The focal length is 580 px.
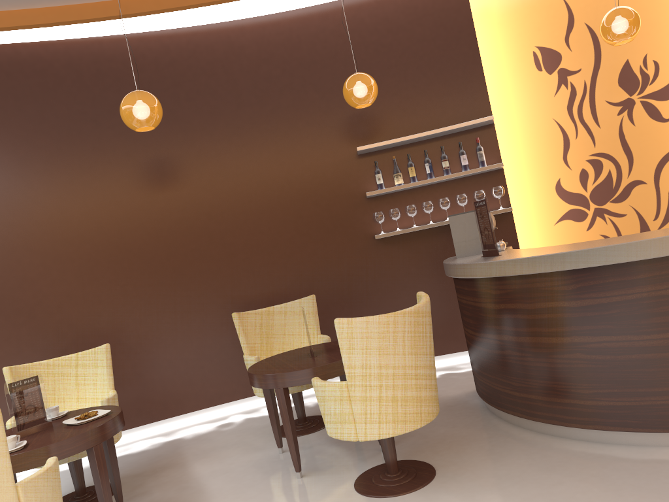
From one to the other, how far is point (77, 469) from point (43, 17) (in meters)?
3.87

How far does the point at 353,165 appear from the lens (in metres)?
5.83

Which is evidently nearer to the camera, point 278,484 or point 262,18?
point 278,484

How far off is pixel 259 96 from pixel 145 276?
2092 millimetres

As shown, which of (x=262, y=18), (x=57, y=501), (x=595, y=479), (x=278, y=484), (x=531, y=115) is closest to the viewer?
(x=57, y=501)

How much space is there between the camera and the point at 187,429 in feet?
17.7

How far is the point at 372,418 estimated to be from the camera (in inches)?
118

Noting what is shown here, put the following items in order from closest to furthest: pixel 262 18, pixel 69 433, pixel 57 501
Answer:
pixel 57 501, pixel 69 433, pixel 262 18

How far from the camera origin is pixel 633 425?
3086 millimetres

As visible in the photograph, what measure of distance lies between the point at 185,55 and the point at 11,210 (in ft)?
7.15

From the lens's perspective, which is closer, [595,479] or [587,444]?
[595,479]

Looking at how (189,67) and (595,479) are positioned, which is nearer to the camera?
(595,479)

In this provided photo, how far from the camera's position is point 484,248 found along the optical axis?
13.3 ft

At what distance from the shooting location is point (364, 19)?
5797 millimetres

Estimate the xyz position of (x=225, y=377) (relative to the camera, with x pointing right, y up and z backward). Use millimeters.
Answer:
(-1070, -1236, -5667)

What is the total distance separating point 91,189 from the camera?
17.8ft

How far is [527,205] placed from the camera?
20.6ft

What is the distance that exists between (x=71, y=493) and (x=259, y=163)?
328cm

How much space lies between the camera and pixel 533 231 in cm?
628

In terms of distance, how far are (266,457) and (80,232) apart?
2784mm

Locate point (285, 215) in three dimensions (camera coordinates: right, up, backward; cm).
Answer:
(-49, 36, -581)

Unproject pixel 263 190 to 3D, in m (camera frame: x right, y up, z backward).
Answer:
(-0.71, 0.60, -5.78)

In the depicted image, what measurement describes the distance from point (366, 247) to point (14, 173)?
334cm
